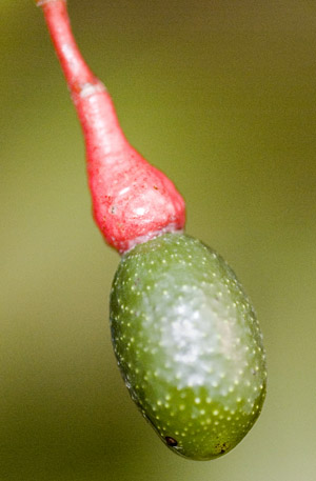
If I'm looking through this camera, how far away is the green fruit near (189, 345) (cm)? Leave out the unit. 5
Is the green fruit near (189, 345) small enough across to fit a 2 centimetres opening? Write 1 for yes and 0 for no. 1
